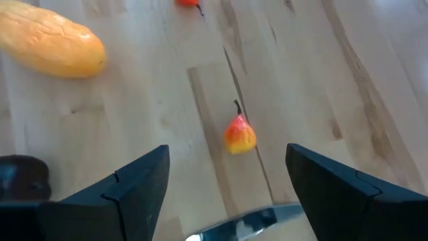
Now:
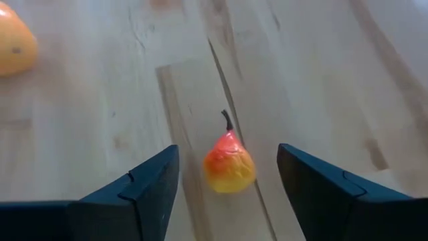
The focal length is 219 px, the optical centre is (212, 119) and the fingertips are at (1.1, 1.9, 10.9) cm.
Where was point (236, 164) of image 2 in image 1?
[245, 136]
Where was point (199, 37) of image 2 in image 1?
[216, 46]
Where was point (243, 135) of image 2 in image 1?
[248, 115]
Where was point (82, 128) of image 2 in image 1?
[138, 112]
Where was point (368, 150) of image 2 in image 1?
[330, 126]
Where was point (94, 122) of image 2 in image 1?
[146, 108]
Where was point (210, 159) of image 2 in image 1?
[229, 132]
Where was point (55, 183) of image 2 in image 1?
[123, 148]
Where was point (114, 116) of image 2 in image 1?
[160, 104]
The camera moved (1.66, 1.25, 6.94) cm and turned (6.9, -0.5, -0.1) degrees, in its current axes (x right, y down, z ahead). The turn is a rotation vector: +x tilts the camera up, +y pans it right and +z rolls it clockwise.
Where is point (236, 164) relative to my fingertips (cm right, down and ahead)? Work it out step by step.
Same point in image 1: (245, 136)
Lens distortion: small, but there's too little parallax to triangulate reliably
Depth ≈ 11.2 cm
Right of the camera = (x - centre x) * depth / focal length = (236 - 212) * 11.2 / 219 = 1.2 cm
Down from the camera = (y - centre y) * depth / focal length = (164 - 119) * 11.2 / 219 = 2.3 cm
From the fingertips = (right, down, depth) - fingertips = (1.2, 2.3, 11.2) - (1.1, 1.9, 10.9) = (0.1, 0.4, 0.3) cm
Between the fingers? yes
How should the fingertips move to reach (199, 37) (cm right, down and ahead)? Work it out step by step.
Same point in image 1: (216, 46)
Lens distortion: small
Corrected for the turn = (216, 46) rotated by (-6.9, 0.5, 0.1) degrees = (218, 74)
Parallax in y = 74 - 37 = 37 px
Pixels from centre = 74 - 119 = -45 px
Depth = (focal length * move down - pixels from centre * move ahead) / parallax = (219 * 1.25 - (-45) * 6.94) / 37 = (273.75 - (-312.3)) / 37 = 586.05 / 37 = 15.8 cm
Right of the camera = (x - centre x) * depth / focal length = (199 - 212) * 15.8 / 219 = -0.9 cm
Down from the camera = (y - centre y) * depth / focal length = (37 - 119) * 15.8 / 219 = -5.9 cm
From the fingertips = (right, down, depth) - fingertips = (-0.9, -5.9, 15.8) - (1.1, 1.9, 10.9) = (-2.0, -7.8, 4.9) cm
Between the fingers? no
